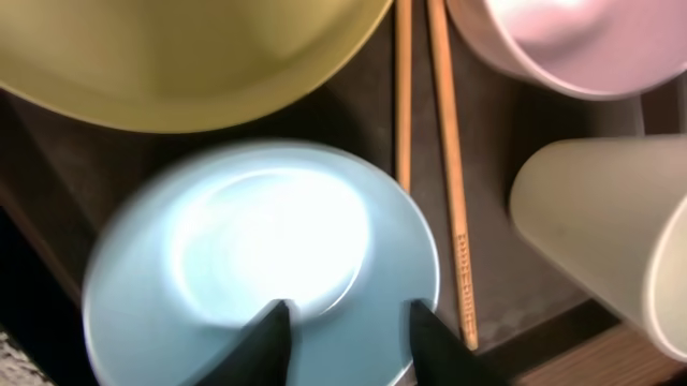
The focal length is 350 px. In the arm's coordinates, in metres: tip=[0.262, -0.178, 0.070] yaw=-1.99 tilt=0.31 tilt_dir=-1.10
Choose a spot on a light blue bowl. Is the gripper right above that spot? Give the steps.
Light blue bowl: at (275, 220)
Spot straight below the gripper: (313, 231)
Offset right in the picture ≈ -0.017 m
Offset up in the picture ≈ 0.007 m
Picture right, in the arm's axes = (cos(yaw), sin(yaw)) = (cos(-1.99), sin(-1.99)) = (-0.407, -0.913)
Picture up, in the arm's axes = (-sin(yaw), cos(yaw)) = (0.913, -0.407)
Move = offset right × picture right + offset up × picture up = -0.017 × (-0.407, -0.913) + 0.007 × (0.913, -0.407) = (0.013, 0.013) m
Target = tip + move = (0.262, -0.178) + (0.013, 0.013) = (0.275, -0.165) m
Length of the move = √(0.013² + 0.013²) = 0.018 m
Lined up (within 0.02 m)? 0.018 < 0.02, so yes
